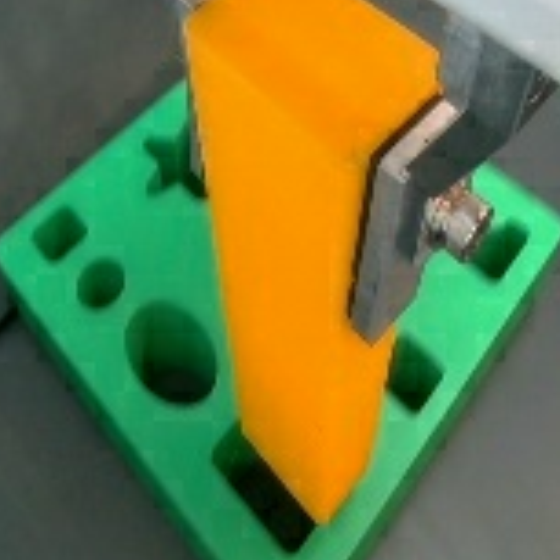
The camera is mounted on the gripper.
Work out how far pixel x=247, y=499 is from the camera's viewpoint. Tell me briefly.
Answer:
Close to 11.7 inches.
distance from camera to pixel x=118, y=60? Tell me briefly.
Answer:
15.7 inches, roughly.
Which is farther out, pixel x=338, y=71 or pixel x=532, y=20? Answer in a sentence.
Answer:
The farther one is pixel x=338, y=71.
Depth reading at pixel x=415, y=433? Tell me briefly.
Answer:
Roughly 10.4 inches from the viewpoint.
